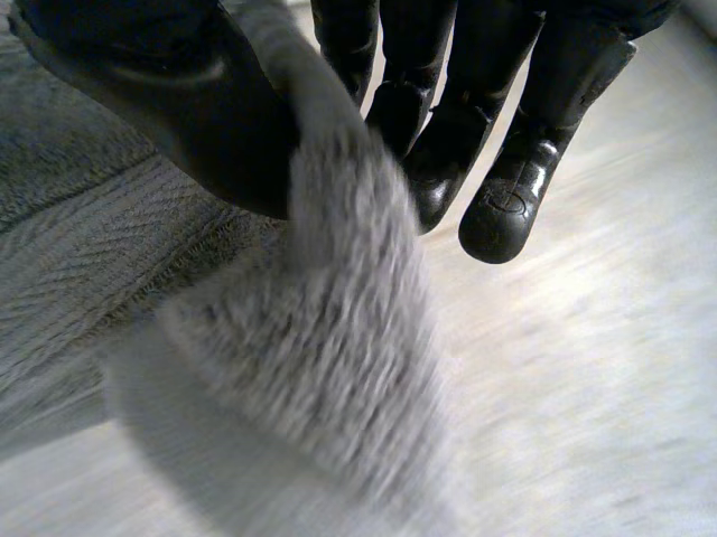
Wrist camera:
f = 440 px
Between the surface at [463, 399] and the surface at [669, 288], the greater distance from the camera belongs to the surface at [669, 288].
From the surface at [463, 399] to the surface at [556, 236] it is 352 mm.
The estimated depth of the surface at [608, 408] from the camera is 674 mm.
